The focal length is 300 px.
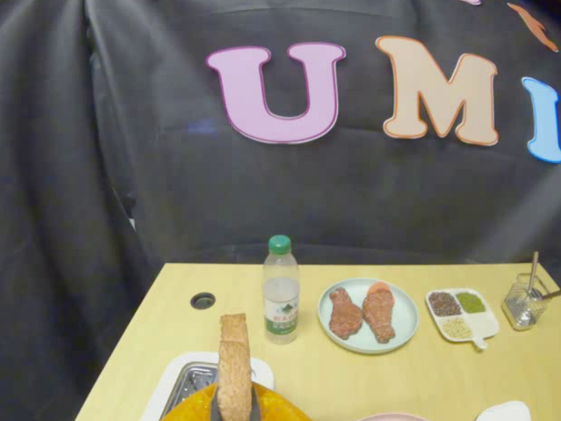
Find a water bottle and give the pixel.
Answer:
(281, 291)

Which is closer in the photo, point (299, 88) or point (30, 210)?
point (30, 210)

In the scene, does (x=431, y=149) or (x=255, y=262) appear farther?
(x=255, y=262)

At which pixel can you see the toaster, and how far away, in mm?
[195, 379], 272 mm

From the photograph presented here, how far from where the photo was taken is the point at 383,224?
2.652 feet

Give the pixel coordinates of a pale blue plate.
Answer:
[400,315]

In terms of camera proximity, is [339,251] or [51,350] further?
[339,251]

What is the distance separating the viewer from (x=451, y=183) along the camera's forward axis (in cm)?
73.5

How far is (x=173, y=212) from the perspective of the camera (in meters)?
0.80

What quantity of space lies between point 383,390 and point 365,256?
0.51 meters

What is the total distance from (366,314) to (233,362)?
48.6cm

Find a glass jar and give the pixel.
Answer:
(524, 302)

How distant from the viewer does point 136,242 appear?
2.610 feet

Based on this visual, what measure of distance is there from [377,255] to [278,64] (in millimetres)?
654

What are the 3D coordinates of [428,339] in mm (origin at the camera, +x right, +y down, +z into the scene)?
(297, 262, 472)

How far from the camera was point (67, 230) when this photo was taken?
23.31 inches

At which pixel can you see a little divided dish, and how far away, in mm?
[462,315], 509 mm

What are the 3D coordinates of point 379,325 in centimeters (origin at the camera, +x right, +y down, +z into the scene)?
(19.4, 23.5, 50.1)

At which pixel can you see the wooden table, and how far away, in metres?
[449, 365], 0.404 metres

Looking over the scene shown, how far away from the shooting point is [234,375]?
104mm

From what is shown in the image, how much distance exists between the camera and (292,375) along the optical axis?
1.356 ft

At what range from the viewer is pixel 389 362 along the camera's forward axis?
16.93 inches

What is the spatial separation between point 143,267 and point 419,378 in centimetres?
80.5
